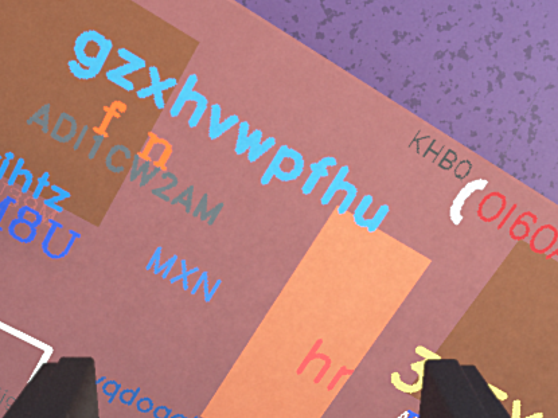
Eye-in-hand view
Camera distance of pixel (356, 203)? about 6.4 in
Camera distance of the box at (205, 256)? about 6.4 in
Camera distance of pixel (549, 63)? about 8.6 in
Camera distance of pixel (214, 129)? about 6.1 in
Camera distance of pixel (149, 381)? about 6.8 in
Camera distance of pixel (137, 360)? about 6.7 in
